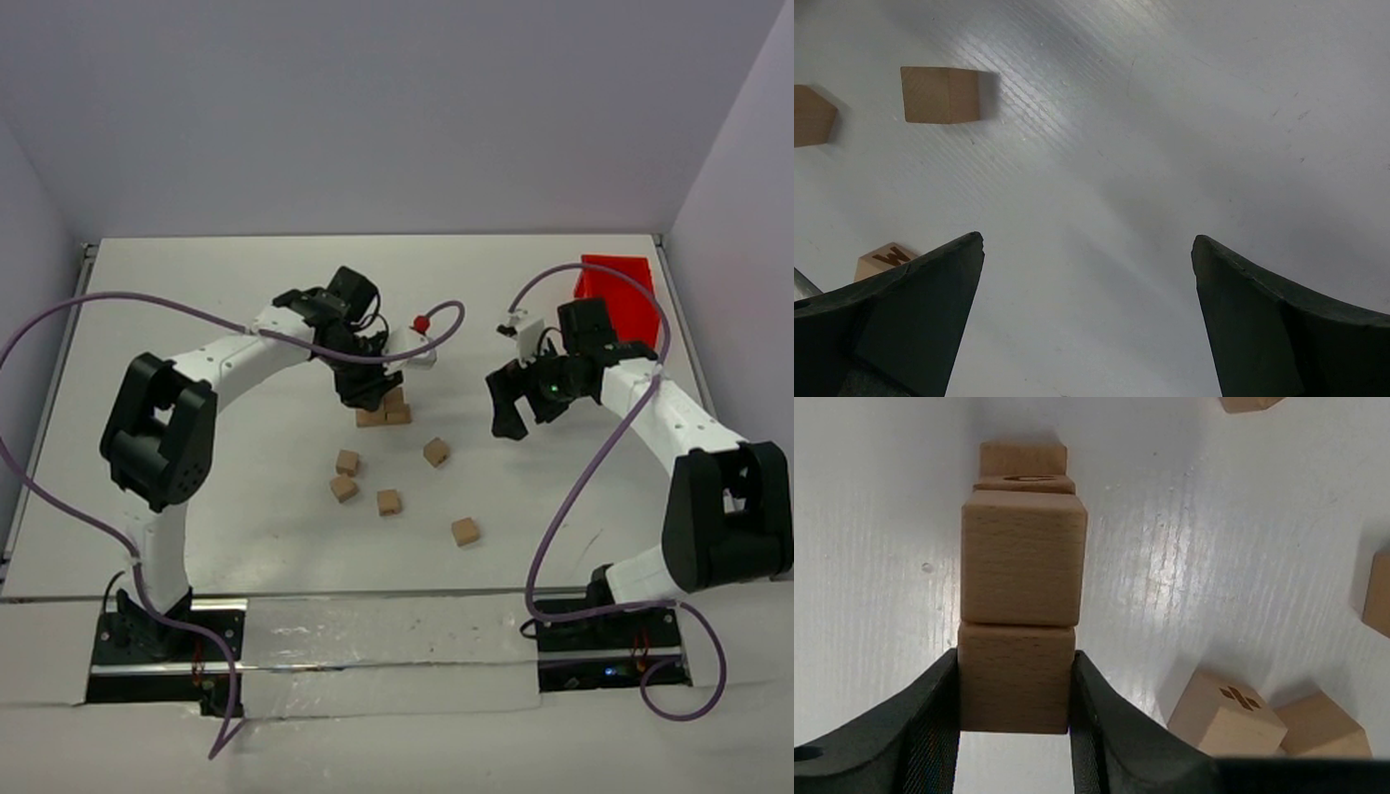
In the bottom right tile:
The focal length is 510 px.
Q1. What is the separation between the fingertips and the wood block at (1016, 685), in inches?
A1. 0.7

